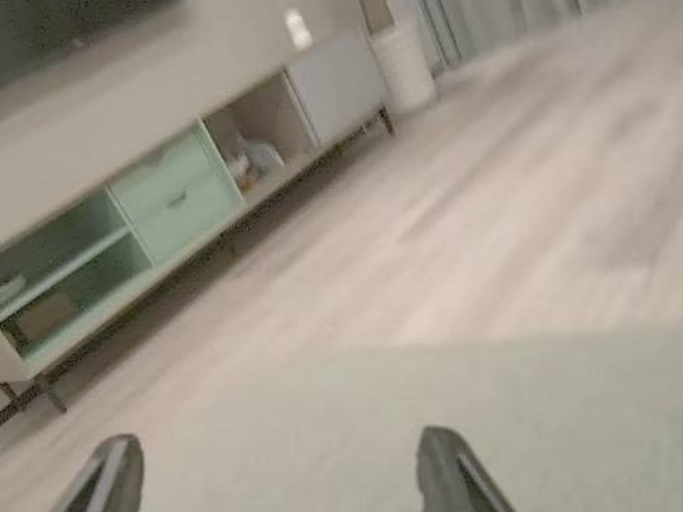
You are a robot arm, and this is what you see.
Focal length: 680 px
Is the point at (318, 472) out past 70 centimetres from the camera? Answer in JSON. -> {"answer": false}
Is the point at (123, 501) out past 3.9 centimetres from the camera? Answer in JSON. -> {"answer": true}
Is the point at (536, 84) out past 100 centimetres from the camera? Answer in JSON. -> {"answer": true}
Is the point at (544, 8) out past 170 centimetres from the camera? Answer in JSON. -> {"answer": true}
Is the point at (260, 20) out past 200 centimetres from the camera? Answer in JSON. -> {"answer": true}
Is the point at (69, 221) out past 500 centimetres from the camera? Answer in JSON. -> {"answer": false}
